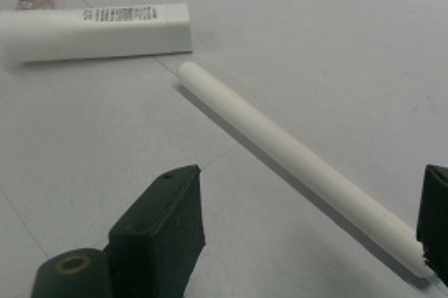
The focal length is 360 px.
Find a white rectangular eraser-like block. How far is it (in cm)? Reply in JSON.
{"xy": [52, 33], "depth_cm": 17.2}
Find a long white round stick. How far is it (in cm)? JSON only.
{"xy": [356, 206], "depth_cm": 13.8}
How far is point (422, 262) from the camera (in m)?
0.126
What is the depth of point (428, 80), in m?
0.199
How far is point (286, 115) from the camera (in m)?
0.176
